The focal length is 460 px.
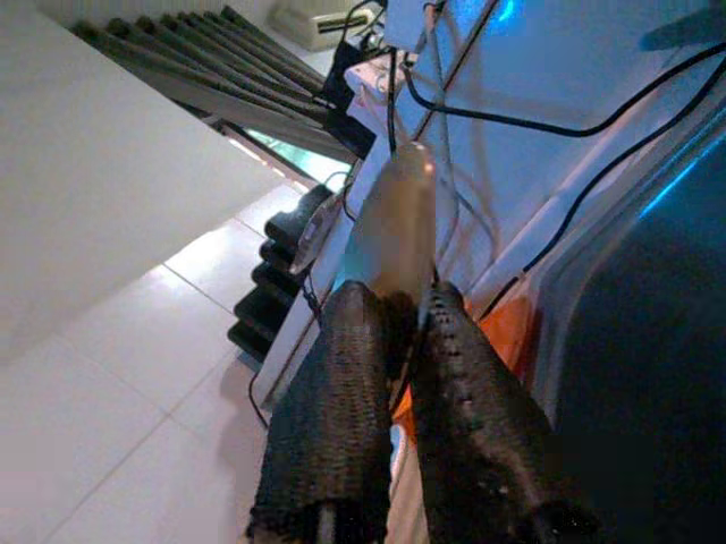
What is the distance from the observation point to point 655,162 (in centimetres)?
40.9

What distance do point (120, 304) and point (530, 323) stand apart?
35.69 inches

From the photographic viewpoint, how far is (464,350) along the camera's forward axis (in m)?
0.073

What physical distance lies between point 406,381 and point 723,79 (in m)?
0.455

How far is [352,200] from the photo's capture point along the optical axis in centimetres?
60.0

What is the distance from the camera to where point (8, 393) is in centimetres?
81.3

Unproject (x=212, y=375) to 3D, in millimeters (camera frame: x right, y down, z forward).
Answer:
(-327, 237, 984)

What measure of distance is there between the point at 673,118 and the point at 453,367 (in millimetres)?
459

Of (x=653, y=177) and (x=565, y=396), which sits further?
(x=653, y=177)

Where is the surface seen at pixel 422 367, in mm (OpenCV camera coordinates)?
(10, 17, 78)

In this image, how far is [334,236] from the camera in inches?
25.60

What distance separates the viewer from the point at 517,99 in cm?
47.6

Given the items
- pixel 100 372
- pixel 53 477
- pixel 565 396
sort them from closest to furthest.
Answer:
1. pixel 565 396
2. pixel 53 477
3. pixel 100 372

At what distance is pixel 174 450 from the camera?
86.1 centimetres

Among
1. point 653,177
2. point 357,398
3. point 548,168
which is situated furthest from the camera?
point 548,168

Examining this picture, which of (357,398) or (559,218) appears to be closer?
(357,398)

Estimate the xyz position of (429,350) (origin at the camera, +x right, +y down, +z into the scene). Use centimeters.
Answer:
(1.1, 1.4, 7.8)

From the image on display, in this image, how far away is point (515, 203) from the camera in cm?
53.8

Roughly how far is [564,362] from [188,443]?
76.8cm

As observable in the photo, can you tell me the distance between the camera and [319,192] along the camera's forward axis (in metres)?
0.887

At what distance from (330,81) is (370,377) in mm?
591

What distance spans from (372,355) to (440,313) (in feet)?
0.064

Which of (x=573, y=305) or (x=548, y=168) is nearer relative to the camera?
(x=573, y=305)
